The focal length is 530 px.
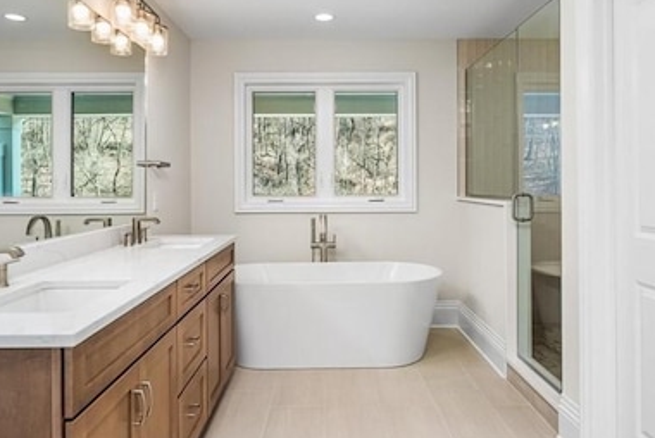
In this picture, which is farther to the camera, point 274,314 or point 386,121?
point 386,121

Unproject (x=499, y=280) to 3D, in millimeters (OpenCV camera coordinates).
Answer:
(1145, 398, 3605)

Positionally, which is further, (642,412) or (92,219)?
(92,219)

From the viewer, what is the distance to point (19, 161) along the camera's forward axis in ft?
7.10

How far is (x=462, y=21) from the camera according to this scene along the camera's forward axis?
12.9 ft

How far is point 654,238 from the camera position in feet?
6.64

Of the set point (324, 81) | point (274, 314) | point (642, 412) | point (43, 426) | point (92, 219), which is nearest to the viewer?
point (43, 426)

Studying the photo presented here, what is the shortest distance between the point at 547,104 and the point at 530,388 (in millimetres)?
1595

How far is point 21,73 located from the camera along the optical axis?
2.16 metres

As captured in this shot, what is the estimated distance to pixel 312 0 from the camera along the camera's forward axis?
3.41 meters

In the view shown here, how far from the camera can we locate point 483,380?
341 centimetres

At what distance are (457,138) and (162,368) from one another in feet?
10.8

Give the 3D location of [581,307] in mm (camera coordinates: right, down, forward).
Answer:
(1098, 376, 2343)

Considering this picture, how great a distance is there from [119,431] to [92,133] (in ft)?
5.45

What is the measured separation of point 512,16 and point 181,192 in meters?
2.83

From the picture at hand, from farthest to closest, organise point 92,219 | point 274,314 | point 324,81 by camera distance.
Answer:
point 324,81
point 274,314
point 92,219

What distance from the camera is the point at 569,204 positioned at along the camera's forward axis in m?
2.46

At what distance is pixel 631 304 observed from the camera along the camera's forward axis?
86.1 inches

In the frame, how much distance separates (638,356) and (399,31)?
2.95 meters

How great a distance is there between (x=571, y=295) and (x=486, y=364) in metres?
1.38

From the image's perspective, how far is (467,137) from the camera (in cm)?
442

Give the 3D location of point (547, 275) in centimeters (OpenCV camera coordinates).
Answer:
(120, 30, 296)
